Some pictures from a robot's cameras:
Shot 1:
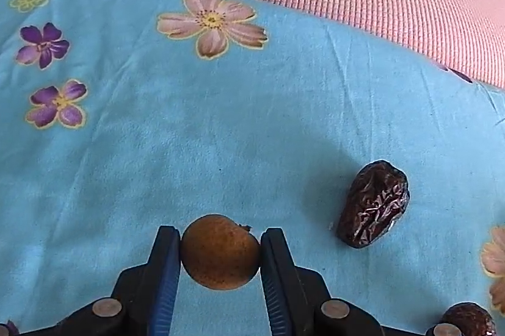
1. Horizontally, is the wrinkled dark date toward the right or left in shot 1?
right
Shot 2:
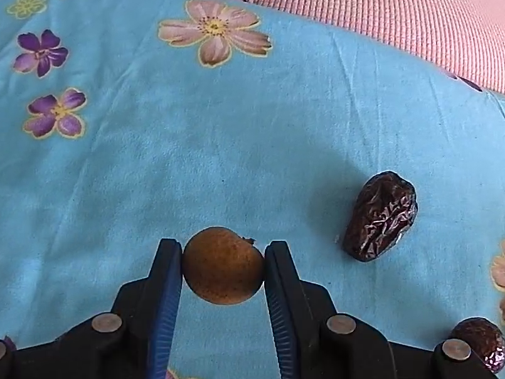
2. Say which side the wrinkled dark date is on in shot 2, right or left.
right
